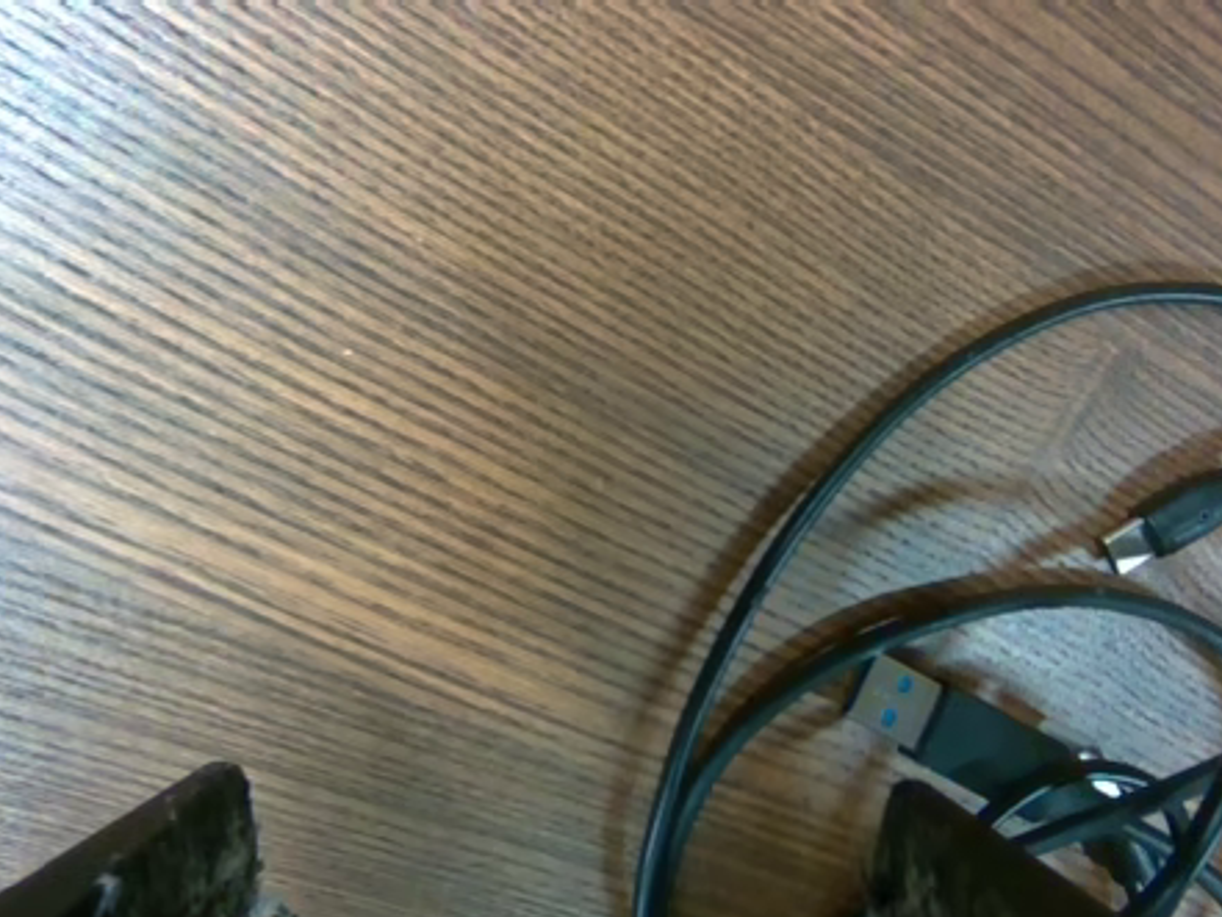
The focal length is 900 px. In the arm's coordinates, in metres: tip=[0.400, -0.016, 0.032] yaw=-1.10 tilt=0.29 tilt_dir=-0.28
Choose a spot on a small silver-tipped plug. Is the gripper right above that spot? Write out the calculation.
Small silver-tipped plug: pixel (1170, 527)
Where the gripper would land: (514, 653)
Gap right in the picture ~ 0.109 m
Gap up in the picture ~ 0.016 m
Picture right, in the arm's axes = (cos(yaw), sin(yaw)) = (cos(-1.10), sin(-1.10)) = (0.454, -0.891)
Picture up, in the arm's axes = (-sin(yaw), cos(yaw)) = (0.891, 0.454)
Move = gap right * picture right + gap up * picture up = 0.109 * (0.454, -0.891) + 0.016 * (0.891, 0.454) = (0.064, -0.090) m
Target = tip + move = (0.400, -0.016) + (0.064, -0.090) = (0.464, -0.106) m
Distance to move = sqrt(0.064**2 + (-0.090)**2) = 0.110 m
Lined up (within 0.02 m)? 0.110 >= 0.02, so no
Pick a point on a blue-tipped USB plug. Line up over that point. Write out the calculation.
Blue-tipped USB plug: pixel (940, 713)
Where the gripper would land: (514, 653)
Gap right in the picture ~ 0.069 m
Gap up in the picture ~ -0.013 m
Picture right, in the arm's axes = (cos(yaw), sin(yaw)) = (cos(-1.10), sin(-1.10)) = (0.454, -0.891)
Picture up, in the arm's axes = (-sin(yaw), cos(yaw)) = (0.891, 0.454)
Move = gap right * picture right + gap up * picture up = 0.069 * (0.454, -0.891) + (-0.013) * (0.891, 0.454) = (0.020, -0.067) m
Target = tip + move = (0.400, -0.016) + (0.020, -0.067) = (0.420, -0.083) m
Distance to move = sqrt(0.020**2 + (-0.067)**2) = 0.070 m
Lined up to begin with (within 0.02 m)? 0.070 >= 0.02, so no
